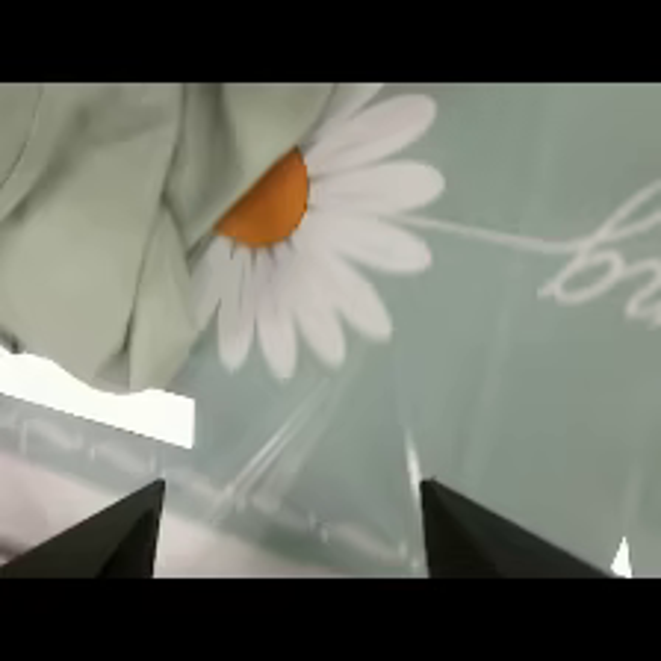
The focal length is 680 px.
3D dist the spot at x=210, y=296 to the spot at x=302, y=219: 48 mm.
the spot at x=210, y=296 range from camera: 253 mm.
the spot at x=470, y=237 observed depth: 207 mm.
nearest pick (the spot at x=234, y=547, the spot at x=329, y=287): The spot at x=329, y=287.
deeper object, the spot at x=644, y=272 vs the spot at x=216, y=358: The spot at x=216, y=358.
